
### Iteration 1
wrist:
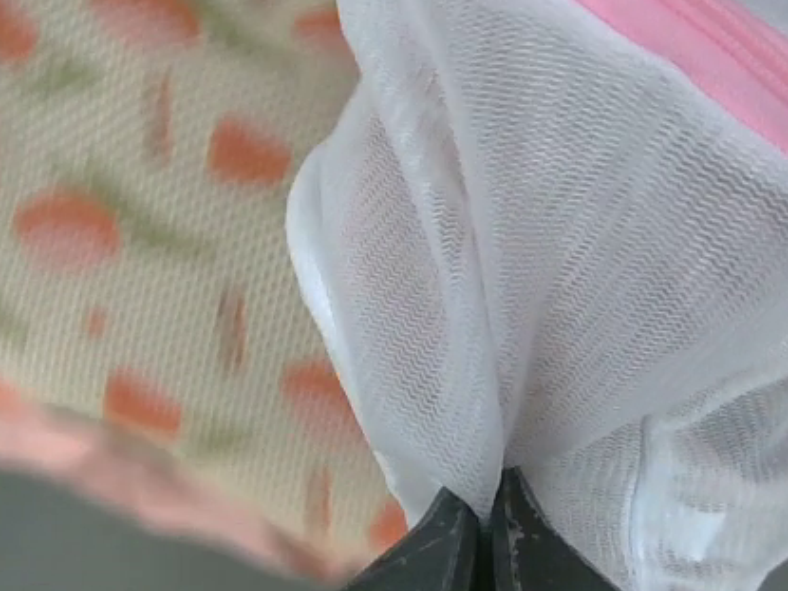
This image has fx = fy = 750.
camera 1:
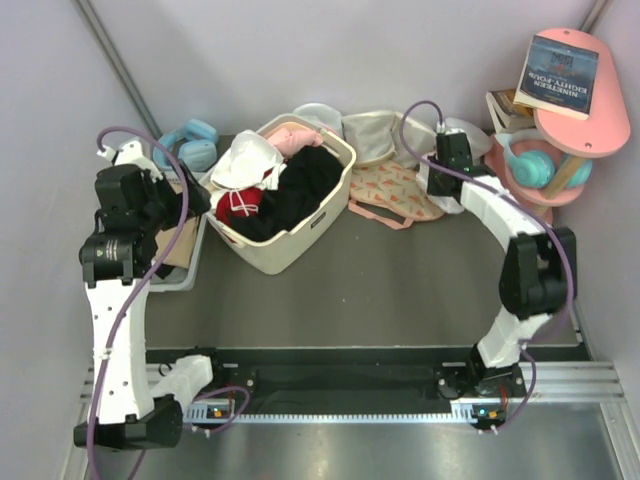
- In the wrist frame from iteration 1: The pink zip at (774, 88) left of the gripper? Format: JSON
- {"result": false}

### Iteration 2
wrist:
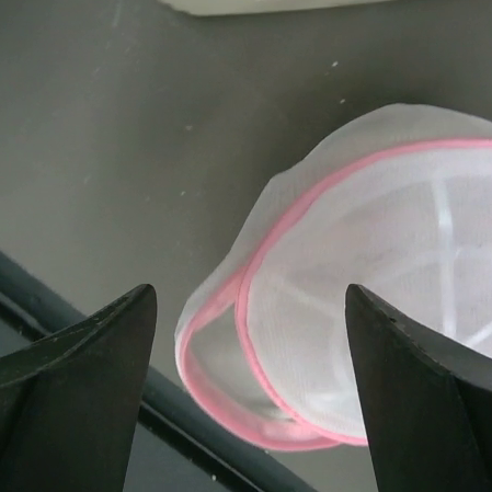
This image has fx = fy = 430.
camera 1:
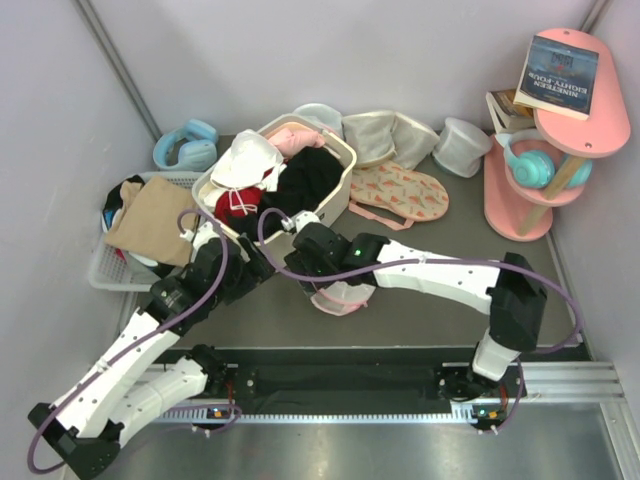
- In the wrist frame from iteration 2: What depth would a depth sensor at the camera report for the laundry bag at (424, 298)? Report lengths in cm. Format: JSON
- {"result_cm": 15.8}
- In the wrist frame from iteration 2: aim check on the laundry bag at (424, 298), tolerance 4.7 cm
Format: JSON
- {"result": false}
